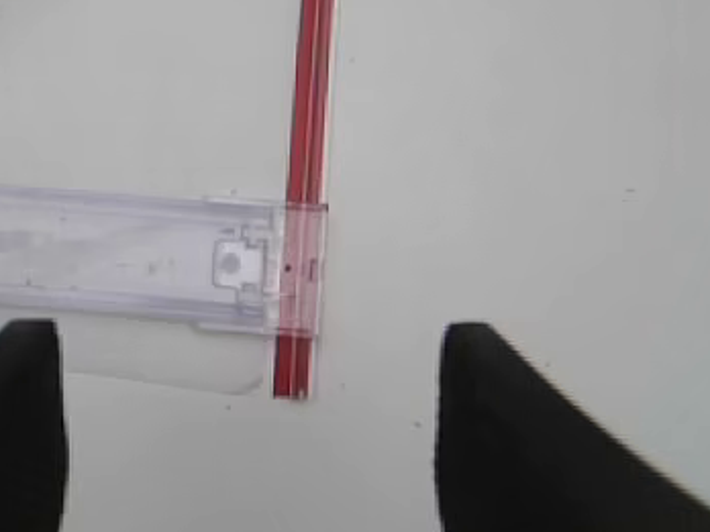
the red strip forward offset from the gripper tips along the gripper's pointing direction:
14.5cm
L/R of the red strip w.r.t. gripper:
Right
